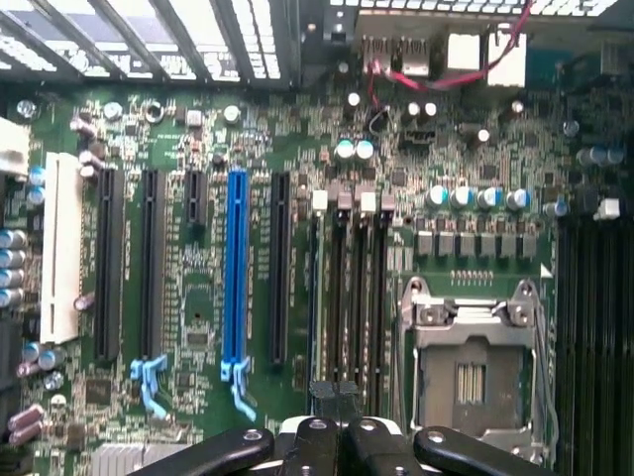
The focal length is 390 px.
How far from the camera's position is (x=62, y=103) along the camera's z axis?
19.1 centimetres

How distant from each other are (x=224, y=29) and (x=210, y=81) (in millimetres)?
52

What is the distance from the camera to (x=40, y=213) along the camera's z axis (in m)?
0.186

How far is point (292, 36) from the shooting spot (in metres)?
0.146

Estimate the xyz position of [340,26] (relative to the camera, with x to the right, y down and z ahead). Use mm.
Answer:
(10, -93, 167)

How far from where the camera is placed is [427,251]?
190mm

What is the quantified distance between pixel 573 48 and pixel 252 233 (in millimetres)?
175

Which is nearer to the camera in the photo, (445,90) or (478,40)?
(478,40)

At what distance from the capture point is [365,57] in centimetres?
18.0

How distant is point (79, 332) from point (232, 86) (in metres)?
0.142

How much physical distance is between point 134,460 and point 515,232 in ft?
0.706

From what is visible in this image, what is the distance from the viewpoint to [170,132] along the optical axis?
0.192 meters

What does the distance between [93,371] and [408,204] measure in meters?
0.176

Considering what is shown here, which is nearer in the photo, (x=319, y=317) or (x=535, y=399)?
(x=319, y=317)

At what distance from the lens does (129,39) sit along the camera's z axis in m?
0.150

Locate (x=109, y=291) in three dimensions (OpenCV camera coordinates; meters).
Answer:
(-0.097, 0.023, 0.182)

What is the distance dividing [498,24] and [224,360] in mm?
191

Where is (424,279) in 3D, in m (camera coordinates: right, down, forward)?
(0.054, 0.018, 0.194)

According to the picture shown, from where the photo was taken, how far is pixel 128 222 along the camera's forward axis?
0.191 metres

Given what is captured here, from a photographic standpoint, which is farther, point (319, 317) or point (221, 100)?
point (221, 100)

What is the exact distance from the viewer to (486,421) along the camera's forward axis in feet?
0.628
